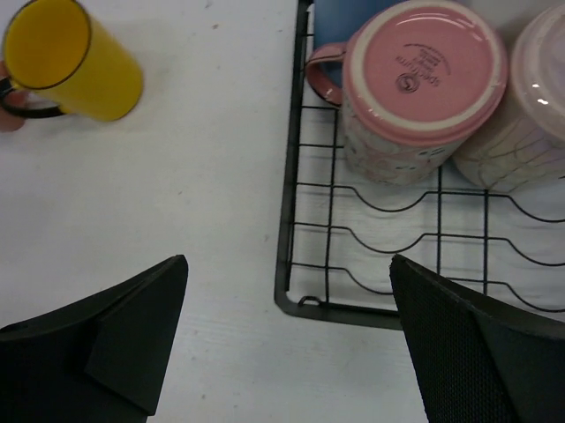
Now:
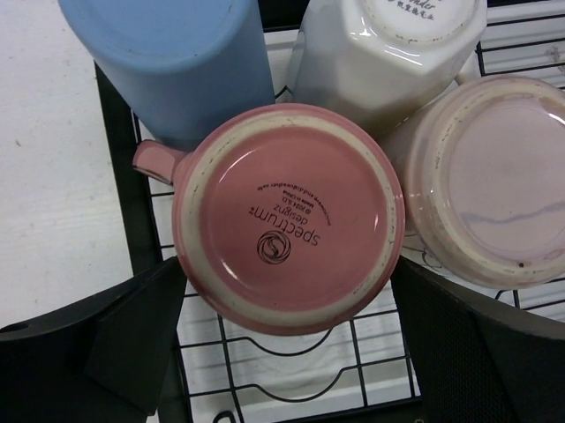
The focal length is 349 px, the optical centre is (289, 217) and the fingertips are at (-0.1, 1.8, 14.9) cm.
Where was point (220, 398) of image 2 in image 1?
[309, 285]
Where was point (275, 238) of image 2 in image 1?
[409, 78]
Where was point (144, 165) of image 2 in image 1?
[319, 56]
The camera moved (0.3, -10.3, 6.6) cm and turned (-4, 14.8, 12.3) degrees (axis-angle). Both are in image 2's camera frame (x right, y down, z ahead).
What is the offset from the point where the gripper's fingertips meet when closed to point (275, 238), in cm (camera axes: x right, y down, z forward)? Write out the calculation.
Same point in image 1: (409, 78)
Lens distortion: small
Without the rotation = (409, 78) rotated by (4, -14.8, -12.3) degrees = (283, 43)
Disparity in y = 43 - 238 = -195 px
Pixels from centre = 43 - 217 = -174 px
Depth = (focal length * move down - pixels from centre * move ahead) / disparity = (349 * (-10.3) - (-174) * 6.6) / (-195) = (-3594.7 - (-1148.4)) / (-195) = -2446.3 / (-195) = 12.5 cm
Right of the camera = (x - centre x) * depth / focal length = (275 - 289) * 12.5 / 349 = -0.5 cm
Down from the camera = (y - centre y) * depth / focal length = (238 - 217) * 12.5 / 349 = 0.8 cm
From the fingertips = (right, down, depth) - fingertips = (-0.5, 0.8, 12.5) - (-0.1, 1.8, 14.9) = (-0.4, -1.0, -2.4) cm
Between the fingers? no
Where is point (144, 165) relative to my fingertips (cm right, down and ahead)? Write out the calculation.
Same point in image 1: (319, 56)
Lens distortion: small
Without the rotation = (319, 56) rotated by (4, -14.8, -12.3) degrees = (188, 28)
Disparity in y = 28 - 165 = -137 px
Pixels from centre = 28 - 217 = -189 px
Depth = (focal length * move down - pixels from centre * move ahead) / disparity = (349 * (-10.3) - (-189) * 6.6) / (-137) = (-3594.7 - (-1247.4)) / (-137) = -2347.3 / (-137) = 17.1 cm
Right of the camera = (x - centre x) * depth / focal length = (144 - 289) * 17.1 / 349 = -7.1 cm
Down from the camera = (y - centre y) * depth / focal length = (165 - 217) * 17.1 / 349 = -2.5 cm
From the fingertips = (right, down, depth) - fingertips = (-7.1, -2.5, 17.1) - (-0.1, 1.8, 14.9) = (-7.0, -4.3, 2.2) cm
Between the fingers? no
